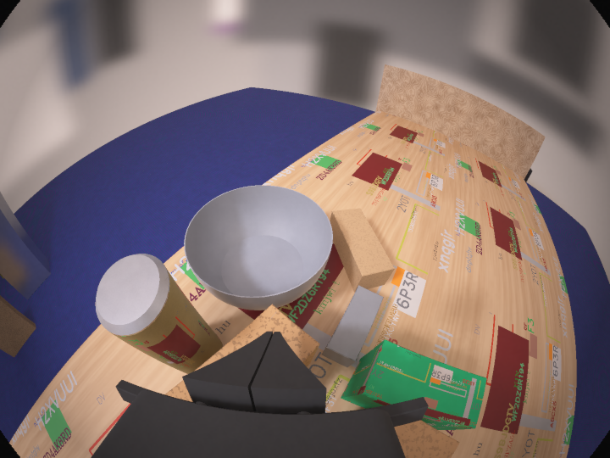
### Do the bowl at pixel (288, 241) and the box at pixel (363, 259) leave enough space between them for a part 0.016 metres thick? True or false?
true

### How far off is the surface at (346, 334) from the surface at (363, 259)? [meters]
0.086 metres

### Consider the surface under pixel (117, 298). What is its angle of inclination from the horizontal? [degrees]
0 deg

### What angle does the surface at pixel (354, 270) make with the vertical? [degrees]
1 deg

